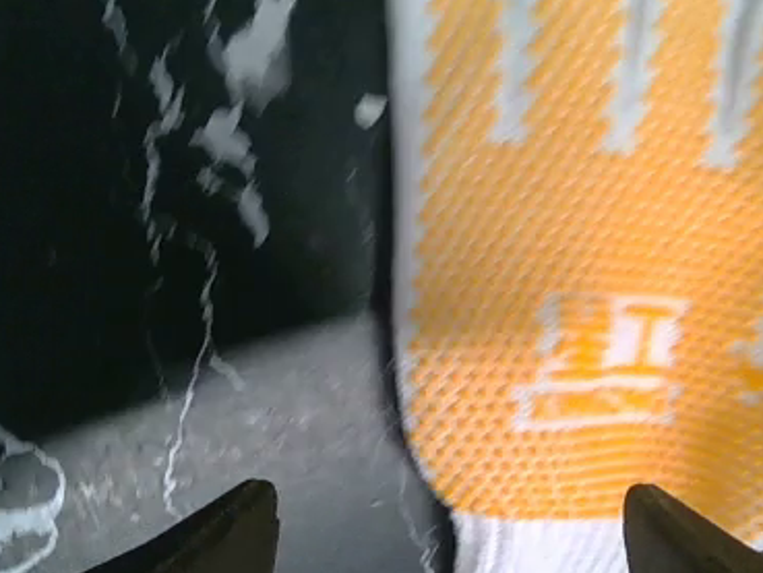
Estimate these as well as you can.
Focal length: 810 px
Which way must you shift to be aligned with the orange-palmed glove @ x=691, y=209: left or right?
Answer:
Right.
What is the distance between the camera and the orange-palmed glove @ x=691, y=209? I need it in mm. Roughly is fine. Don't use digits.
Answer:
One hundred ninety-three millimetres.
